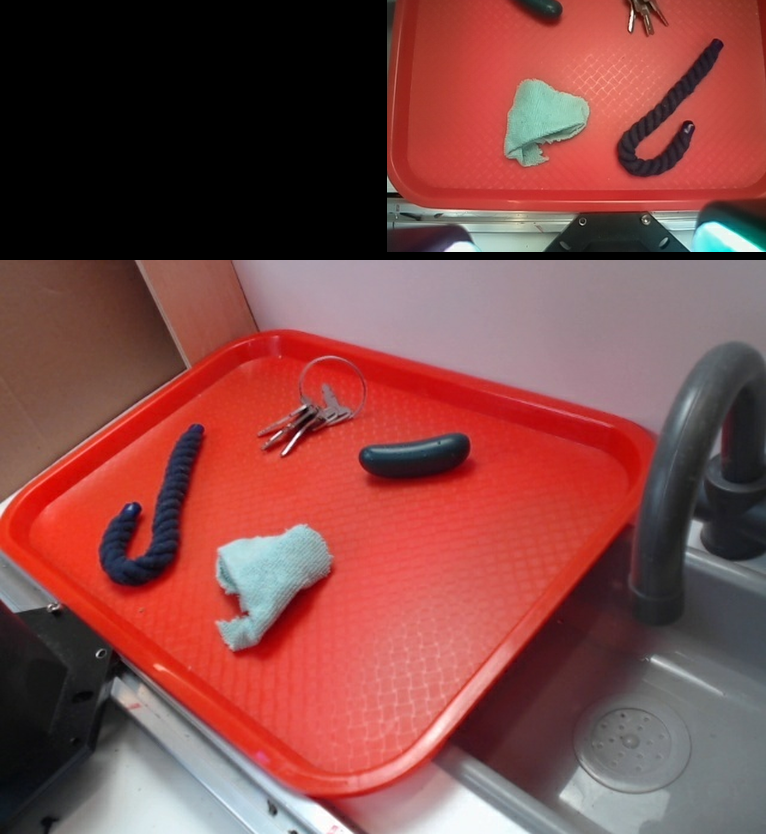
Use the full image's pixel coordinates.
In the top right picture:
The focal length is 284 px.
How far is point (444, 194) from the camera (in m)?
0.282
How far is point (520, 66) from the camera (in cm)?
30.7
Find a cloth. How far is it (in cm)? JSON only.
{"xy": [543, 122], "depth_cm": 28.4}
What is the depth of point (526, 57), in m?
0.309
